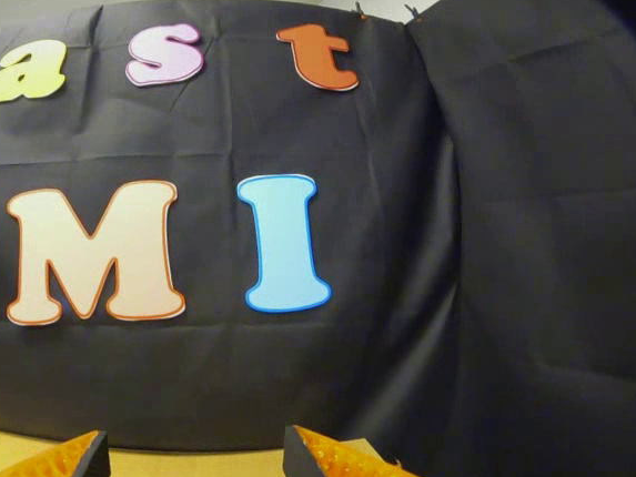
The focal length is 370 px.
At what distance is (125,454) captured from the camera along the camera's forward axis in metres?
0.539

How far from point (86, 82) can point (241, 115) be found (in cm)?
39.2

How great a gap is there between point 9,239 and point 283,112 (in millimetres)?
682

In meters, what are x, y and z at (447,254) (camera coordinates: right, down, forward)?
(0.326, 0.035, 0.842)

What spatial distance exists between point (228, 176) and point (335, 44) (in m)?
0.579

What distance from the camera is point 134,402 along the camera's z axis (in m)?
0.567

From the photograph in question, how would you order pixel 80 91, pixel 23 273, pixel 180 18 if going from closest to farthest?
pixel 23 273, pixel 80 91, pixel 180 18

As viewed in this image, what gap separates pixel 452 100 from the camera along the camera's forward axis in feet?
2.878

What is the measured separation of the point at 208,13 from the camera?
0.791m

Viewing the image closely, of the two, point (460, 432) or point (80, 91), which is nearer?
point (80, 91)

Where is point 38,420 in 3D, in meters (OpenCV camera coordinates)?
(-0.568, 0.448, 0.486)

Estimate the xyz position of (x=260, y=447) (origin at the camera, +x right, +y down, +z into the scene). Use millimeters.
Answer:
(-93, 522, 659)

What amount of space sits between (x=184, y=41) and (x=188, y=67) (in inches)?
4.43

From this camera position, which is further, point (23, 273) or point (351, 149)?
point (351, 149)

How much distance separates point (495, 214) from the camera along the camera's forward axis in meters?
0.773

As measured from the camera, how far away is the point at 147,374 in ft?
1.903

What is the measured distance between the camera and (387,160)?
0.830 metres

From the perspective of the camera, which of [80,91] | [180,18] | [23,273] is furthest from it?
[180,18]

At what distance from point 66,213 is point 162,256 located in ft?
0.743

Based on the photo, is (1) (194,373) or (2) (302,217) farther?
(2) (302,217)

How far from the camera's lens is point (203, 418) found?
2.022 feet

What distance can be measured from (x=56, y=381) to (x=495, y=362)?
0.982 meters

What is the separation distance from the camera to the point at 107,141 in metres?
0.639
